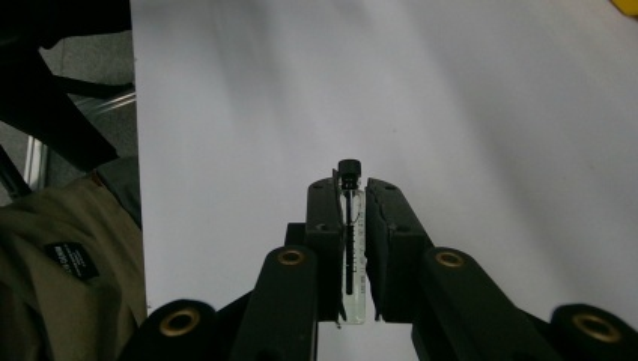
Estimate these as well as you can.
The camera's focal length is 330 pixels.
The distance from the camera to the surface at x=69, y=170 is 118.6 cm.
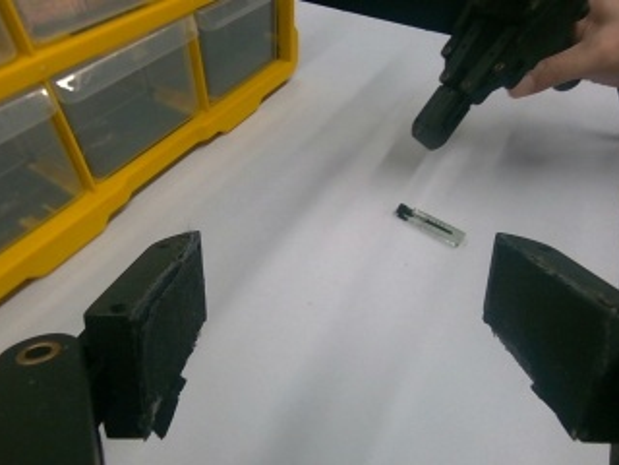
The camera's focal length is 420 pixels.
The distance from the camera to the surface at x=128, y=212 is 31.6 cm.
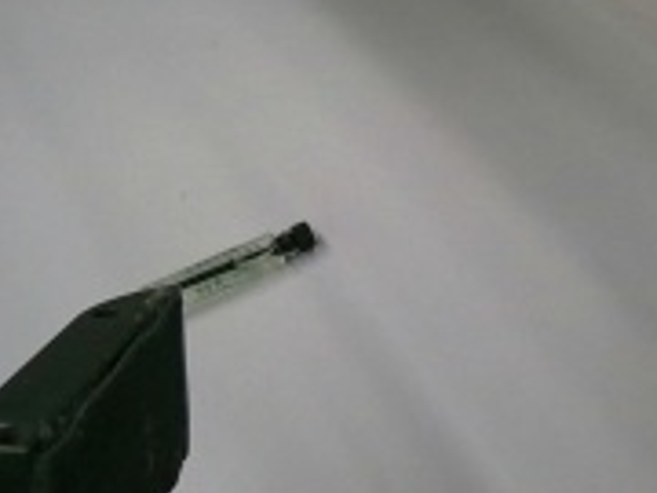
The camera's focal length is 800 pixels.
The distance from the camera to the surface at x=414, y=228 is 23.6 cm.
